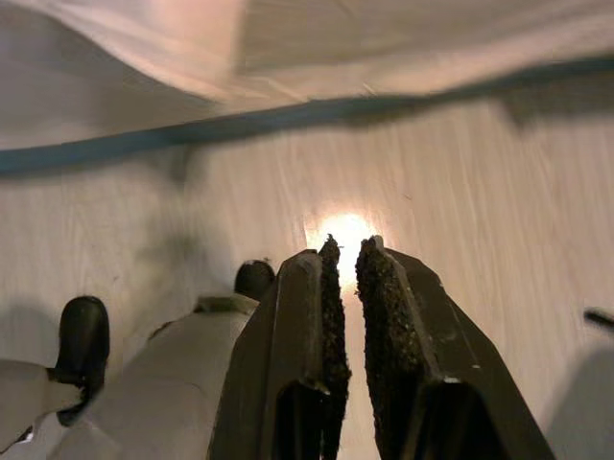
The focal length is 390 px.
the surface at 577,164 z-depth: 642 mm
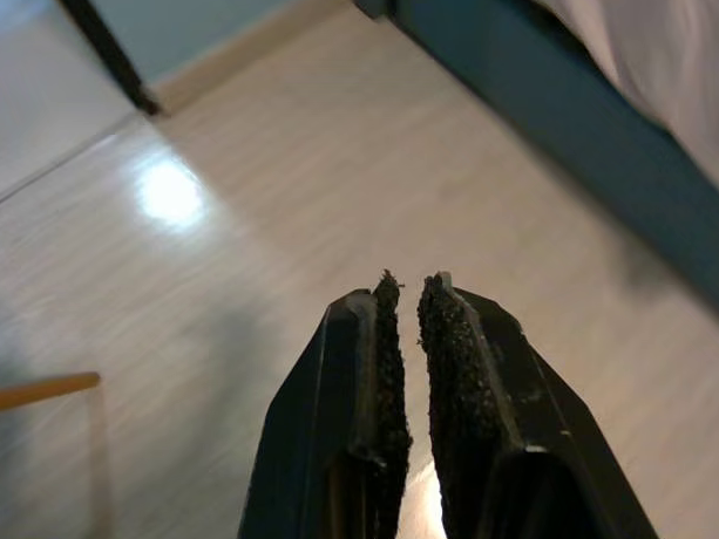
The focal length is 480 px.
the surface at 144,75 z-depth: 766 mm
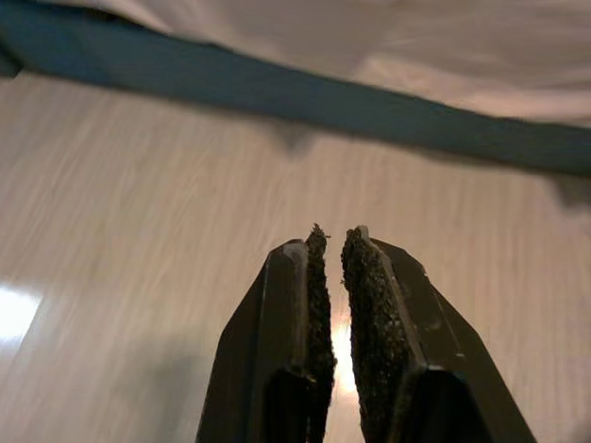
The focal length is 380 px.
the surface at 329,75 z-depth: 607 mm
